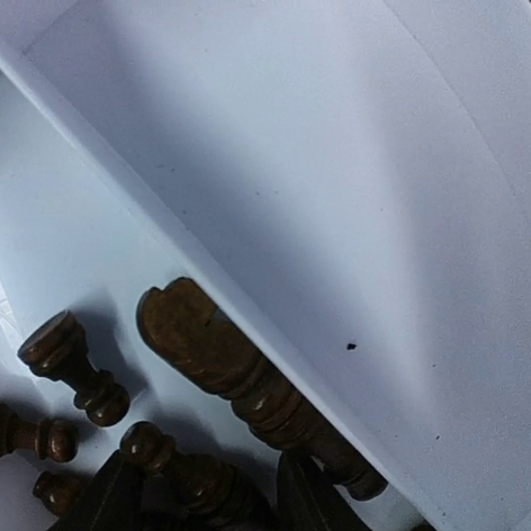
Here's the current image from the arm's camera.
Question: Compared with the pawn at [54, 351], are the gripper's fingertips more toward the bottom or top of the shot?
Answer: bottom

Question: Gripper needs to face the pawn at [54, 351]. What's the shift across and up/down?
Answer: left by 3.2 centimetres / up by 4.0 centimetres

